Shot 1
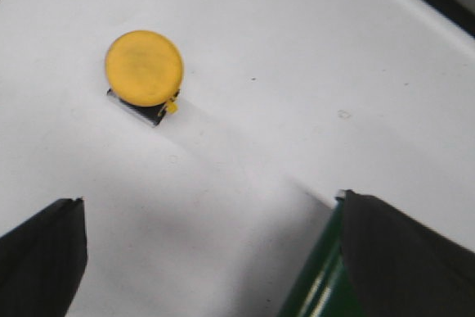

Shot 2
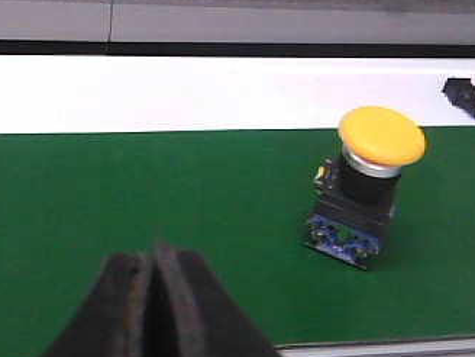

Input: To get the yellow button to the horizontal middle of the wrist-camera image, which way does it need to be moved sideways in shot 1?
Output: right
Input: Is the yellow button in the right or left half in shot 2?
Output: right
